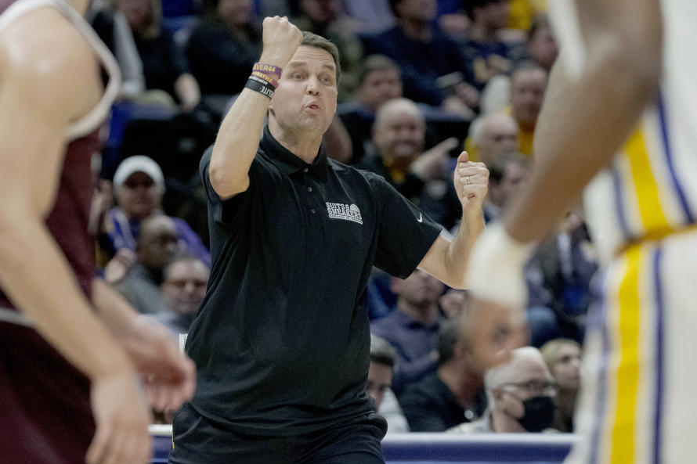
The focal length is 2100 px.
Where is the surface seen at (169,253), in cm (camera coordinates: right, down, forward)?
(-111, 13, 1311)

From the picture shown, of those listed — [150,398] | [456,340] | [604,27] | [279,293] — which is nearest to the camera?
[604,27]

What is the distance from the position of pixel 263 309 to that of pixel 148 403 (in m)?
2.14

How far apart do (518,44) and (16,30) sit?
16.4 m

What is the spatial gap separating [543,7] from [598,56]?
59.0 feet

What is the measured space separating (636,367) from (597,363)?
0.62ft

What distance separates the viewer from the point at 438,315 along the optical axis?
1293 centimetres

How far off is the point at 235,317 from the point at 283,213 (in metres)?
0.44

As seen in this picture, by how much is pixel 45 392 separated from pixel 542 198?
109cm

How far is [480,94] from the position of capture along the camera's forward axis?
18794mm

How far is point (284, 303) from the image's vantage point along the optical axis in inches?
268

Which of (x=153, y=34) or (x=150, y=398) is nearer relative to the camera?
(x=150, y=398)

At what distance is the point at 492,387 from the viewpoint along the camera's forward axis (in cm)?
1100

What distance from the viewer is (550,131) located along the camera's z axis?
342 centimetres

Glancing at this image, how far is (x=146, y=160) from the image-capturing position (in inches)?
552

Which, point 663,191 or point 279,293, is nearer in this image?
point 663,191

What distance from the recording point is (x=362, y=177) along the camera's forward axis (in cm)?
766

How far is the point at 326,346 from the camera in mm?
6805

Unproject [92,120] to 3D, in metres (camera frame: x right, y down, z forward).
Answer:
(-0.46, -0.20, 3.80)

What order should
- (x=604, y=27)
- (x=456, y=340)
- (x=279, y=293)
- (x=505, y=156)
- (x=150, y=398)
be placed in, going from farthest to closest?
(x=505, y=156), (x=456, y=340), (x=279, y=293), (x=150, y=398), (x=604, y=27)

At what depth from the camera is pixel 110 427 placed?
11.6 feet

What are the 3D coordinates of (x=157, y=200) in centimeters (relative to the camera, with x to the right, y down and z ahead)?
(-127, -21, 1400)

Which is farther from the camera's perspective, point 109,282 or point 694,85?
point 109,282
